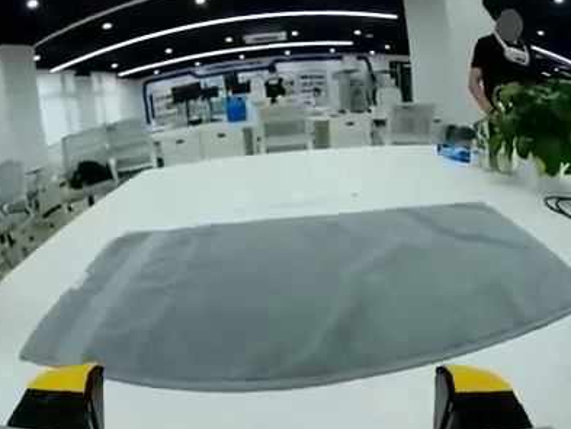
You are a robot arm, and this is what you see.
Between point (x=121, y=39) and the person near (x=503, y=51), the object deeper in the scene is point (x=121, y=39).
Looking through the camera, point (x=486, y=282) is about 0.31 m away.
The direct distance between the person near (x=503, y=51) and point (x=486, y=282) works out to 1.79 m.
From the look of it, point (x=198, y=90) is 5.80 m from the camera.
The vector from point (x=121, y=39) to point (x=259, y=42) has a length of 2.77 m.
The depth of point (x=259, y=42) is 5.62 m.
The direct distance between point (x=314, y=316) and point (x=416, y=236) works out to 0.24 m.
From the lens, point (x=416, y=236) is about 0.45 m away.
